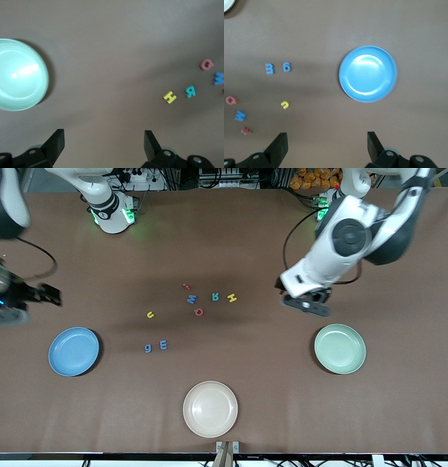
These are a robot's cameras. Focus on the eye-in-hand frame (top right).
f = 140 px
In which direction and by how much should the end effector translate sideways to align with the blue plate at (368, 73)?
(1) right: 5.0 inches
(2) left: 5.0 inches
1
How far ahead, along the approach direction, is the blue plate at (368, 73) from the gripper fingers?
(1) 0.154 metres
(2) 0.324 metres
2
